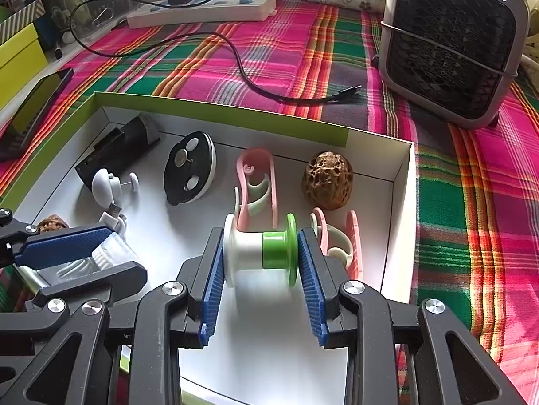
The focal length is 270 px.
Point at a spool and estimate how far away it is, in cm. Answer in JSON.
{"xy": [245, 251], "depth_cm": 10.9}
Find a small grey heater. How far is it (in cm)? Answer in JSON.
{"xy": [455, 24], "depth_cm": 13.6}
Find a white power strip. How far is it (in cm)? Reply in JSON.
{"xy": [253, 6], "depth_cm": 33.2}
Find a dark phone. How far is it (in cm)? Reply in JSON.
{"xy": [29, 117], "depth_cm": 24.2}
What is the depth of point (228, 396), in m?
0.090
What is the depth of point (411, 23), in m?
0.161
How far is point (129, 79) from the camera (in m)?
0.270
